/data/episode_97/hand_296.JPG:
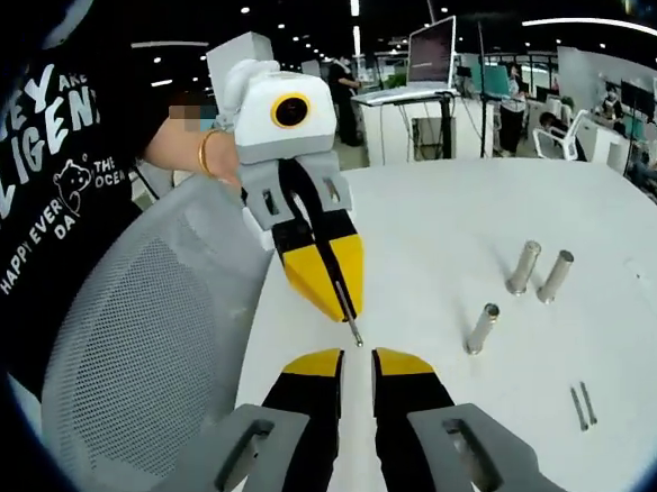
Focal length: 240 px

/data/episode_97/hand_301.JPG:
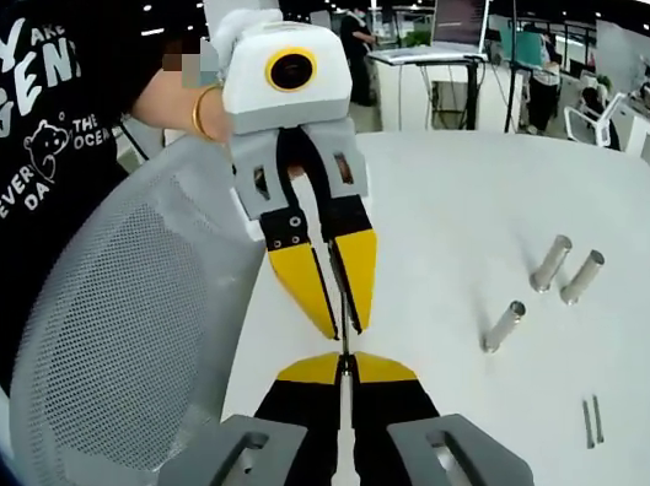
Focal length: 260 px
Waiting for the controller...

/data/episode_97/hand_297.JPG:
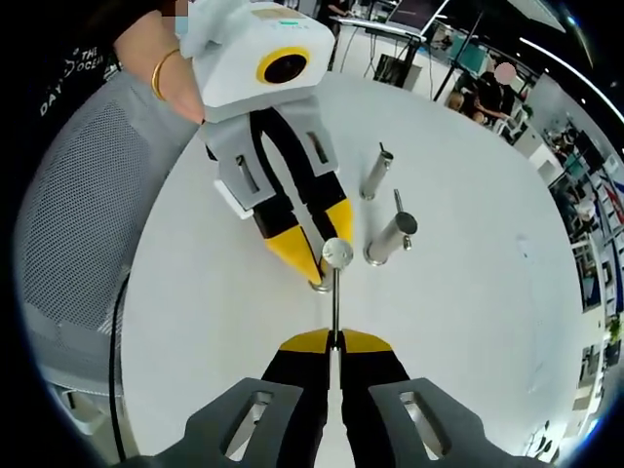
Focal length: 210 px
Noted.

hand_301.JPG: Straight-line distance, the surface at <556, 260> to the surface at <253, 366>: 296mm.
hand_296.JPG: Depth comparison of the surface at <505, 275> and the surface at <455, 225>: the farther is the surface at <455, 225>.
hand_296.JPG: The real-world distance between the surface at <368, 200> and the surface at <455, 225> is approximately 167mm.
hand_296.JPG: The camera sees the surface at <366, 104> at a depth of 545mm.
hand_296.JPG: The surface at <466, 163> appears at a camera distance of 492mm.
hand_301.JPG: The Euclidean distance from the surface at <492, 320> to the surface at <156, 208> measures 349mm.
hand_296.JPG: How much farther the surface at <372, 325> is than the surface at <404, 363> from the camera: 142mm.
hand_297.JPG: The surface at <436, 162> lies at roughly 296mm from the camera.
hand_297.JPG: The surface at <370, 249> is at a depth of 192mm.
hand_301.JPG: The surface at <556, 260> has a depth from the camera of 170mm.
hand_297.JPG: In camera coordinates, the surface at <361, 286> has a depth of 187mm.
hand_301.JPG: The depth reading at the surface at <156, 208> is 231mm.
